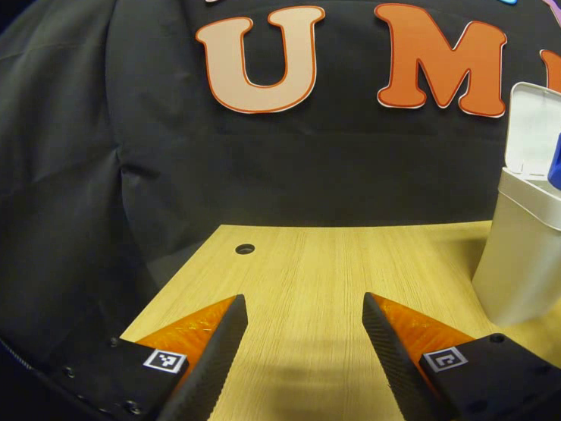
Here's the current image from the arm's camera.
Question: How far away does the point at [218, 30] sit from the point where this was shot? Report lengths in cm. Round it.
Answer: In camera coordinates, the point at [218, 30] has a depth of 39 cm.

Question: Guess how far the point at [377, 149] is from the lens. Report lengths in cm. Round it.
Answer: The point at [377, 149] is at a depth of 52 cm.

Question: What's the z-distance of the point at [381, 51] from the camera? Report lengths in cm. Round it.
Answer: From where the picture was taken, the point at [381, 51] is about 38 cm away.

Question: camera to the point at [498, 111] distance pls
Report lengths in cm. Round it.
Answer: The depth of the point at [498, 111] is 38 cm.

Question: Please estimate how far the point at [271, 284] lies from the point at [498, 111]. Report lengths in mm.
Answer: The estimated distance from the point at [498, 111] to the point at [271, 284] is 748 mm.

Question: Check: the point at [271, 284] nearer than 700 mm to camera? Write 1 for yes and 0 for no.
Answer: 1

